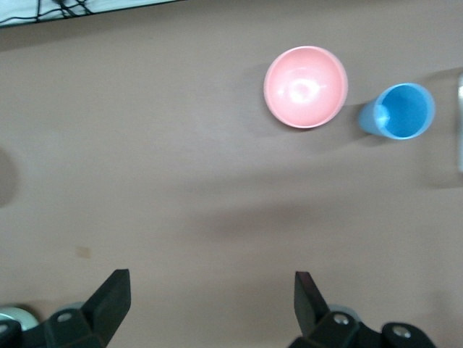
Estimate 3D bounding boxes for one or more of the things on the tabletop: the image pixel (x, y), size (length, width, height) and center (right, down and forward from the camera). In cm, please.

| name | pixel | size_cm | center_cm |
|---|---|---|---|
| blue plastic cup | [405, 111] | [8.3, 8.1, 11.0] | [26.3, -9.9, 46.7] |
| pink bowl | [305, 87] | [13.7, 13.5, 4.8] | [12.8, -15.1, 50.0] |

